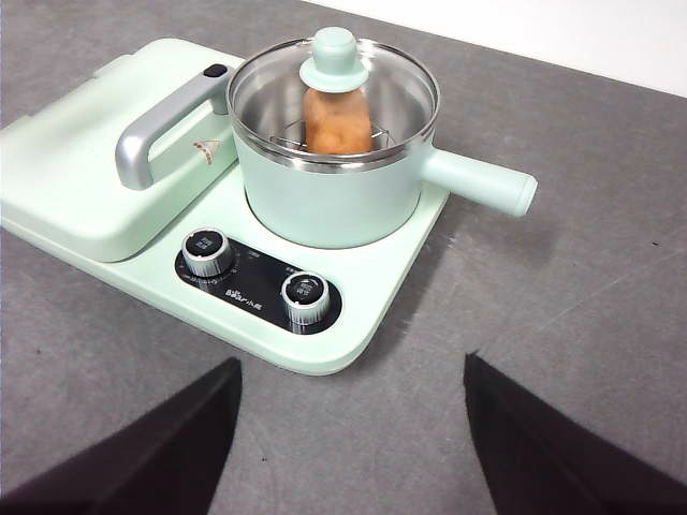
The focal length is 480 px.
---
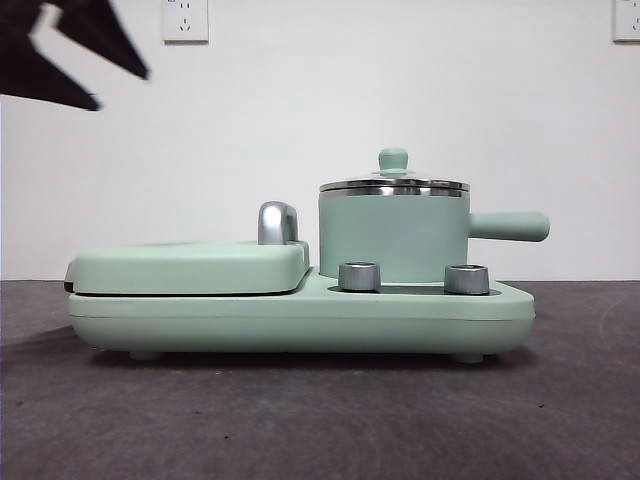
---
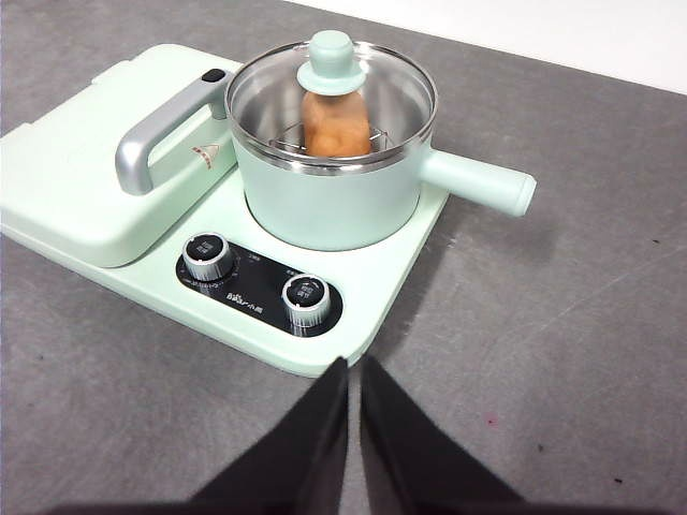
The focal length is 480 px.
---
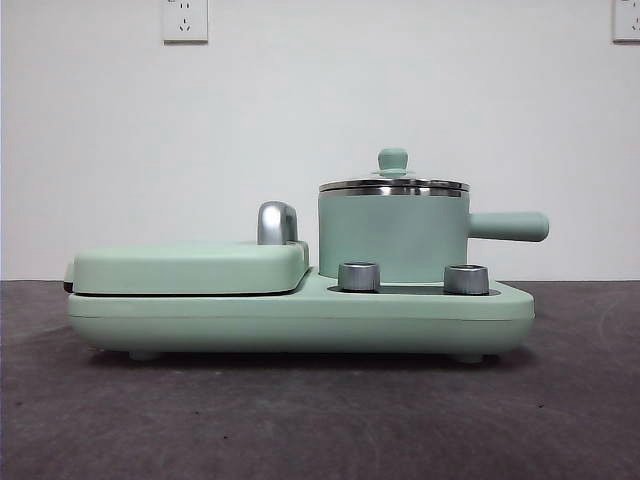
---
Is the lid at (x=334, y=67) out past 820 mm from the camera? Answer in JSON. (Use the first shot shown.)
{"value": false}
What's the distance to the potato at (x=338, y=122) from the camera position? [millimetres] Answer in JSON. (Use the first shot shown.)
{"value_mm": 354}
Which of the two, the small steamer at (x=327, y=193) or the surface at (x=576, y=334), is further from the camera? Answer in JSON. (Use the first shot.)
{"value": "surface at (x=576, y=334)"}
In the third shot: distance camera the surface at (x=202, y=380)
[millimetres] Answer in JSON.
{"value_mm": 371}
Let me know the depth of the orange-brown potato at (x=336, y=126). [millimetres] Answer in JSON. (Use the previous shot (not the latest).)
{"value_mm": 356}
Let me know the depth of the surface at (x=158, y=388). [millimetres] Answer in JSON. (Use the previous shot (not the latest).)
{"value_mm": 366}
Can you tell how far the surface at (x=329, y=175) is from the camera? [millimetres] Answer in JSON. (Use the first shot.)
{"value_mm": 326}
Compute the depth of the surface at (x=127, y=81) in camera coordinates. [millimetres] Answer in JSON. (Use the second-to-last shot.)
{"value_mm": 469}
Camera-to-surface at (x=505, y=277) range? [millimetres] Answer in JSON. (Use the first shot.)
{"value_mm": 441}
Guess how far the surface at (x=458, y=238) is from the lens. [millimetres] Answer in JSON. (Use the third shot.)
{"value_mm": 470}
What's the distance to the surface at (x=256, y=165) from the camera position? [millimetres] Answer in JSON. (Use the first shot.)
{"value_mm": 350}
